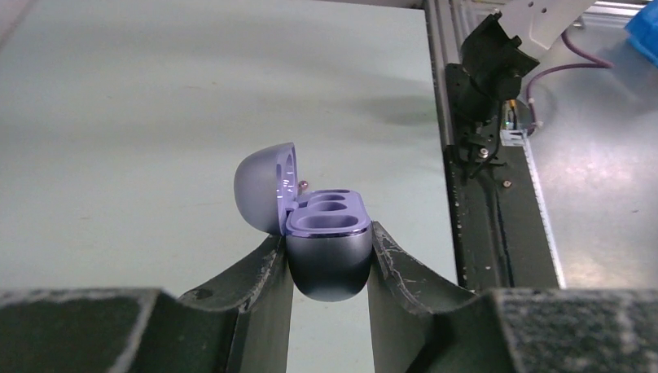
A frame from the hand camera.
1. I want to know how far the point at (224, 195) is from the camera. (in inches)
18.3
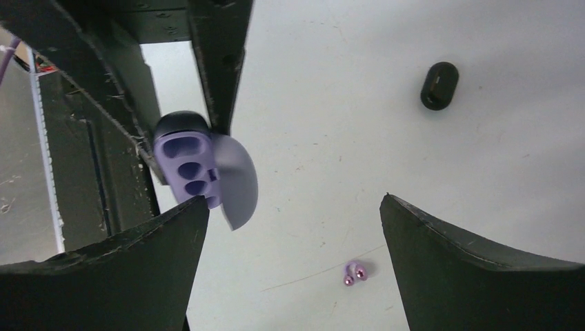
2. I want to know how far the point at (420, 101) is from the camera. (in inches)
15.5
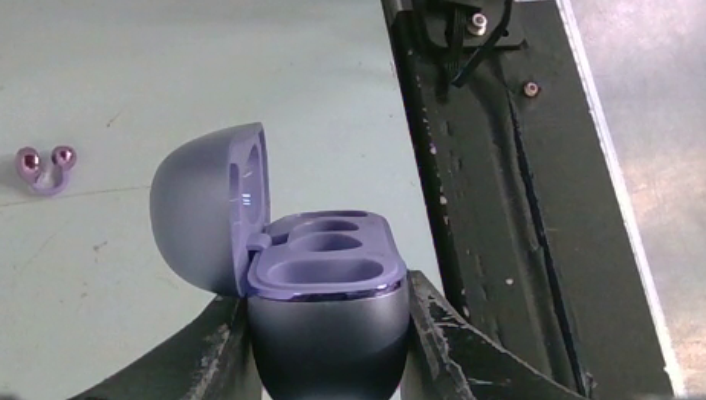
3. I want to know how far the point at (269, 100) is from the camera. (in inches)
15.4
